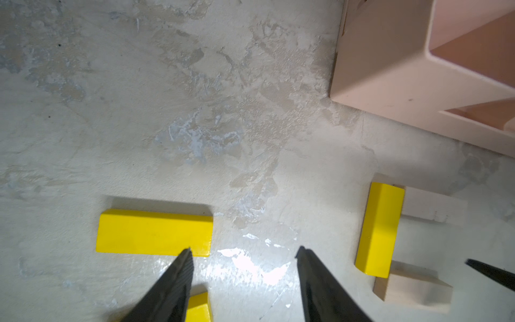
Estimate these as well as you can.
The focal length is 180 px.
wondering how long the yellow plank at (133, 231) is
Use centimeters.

9.0

